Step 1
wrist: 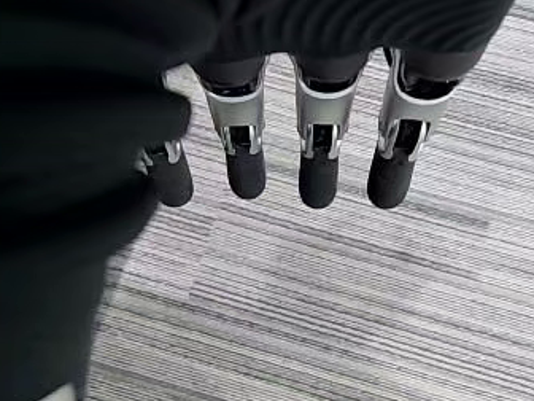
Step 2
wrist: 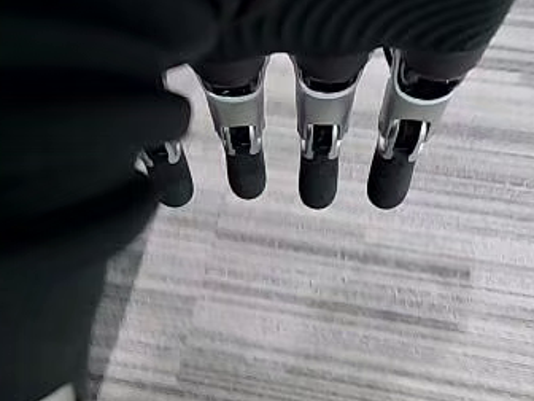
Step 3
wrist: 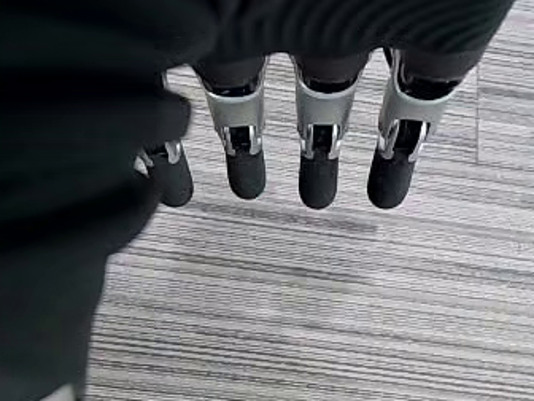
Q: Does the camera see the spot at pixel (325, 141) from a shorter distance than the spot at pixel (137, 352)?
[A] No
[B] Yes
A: [B]
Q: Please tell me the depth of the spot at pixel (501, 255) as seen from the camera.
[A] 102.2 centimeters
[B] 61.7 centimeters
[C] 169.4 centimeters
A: [B]
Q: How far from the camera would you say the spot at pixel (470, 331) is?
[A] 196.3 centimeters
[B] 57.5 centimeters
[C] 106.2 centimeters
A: [B]
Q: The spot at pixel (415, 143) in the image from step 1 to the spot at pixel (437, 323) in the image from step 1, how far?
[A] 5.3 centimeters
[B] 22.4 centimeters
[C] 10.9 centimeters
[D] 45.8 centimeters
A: [D]
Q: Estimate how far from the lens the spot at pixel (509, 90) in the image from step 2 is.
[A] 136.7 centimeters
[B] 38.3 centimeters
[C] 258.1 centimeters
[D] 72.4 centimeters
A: [D]
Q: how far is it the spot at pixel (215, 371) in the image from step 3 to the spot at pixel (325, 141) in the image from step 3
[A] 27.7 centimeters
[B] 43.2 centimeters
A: [B]
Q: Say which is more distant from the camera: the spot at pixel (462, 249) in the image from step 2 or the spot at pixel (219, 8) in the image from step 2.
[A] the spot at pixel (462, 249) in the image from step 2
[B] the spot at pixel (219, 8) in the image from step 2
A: [A]
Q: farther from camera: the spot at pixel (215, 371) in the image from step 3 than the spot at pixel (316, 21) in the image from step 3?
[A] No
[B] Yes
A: [B]
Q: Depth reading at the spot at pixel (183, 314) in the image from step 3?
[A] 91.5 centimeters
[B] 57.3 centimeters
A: [B]
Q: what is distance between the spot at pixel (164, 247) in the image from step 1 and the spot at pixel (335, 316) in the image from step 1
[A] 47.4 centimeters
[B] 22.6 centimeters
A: [B]
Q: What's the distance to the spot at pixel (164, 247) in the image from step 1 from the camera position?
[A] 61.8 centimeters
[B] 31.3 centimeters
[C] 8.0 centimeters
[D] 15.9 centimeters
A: [A]
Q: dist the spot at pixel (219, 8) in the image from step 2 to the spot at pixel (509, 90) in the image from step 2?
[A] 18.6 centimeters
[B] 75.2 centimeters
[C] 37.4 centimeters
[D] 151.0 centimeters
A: [B]
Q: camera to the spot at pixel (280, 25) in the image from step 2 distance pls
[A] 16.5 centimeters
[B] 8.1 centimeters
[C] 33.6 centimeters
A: [B]
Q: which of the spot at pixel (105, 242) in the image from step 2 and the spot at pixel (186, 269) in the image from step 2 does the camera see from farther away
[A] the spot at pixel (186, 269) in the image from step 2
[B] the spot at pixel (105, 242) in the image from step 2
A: [A]
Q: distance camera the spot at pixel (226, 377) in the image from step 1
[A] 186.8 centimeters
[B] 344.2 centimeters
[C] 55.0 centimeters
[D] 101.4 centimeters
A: [C]
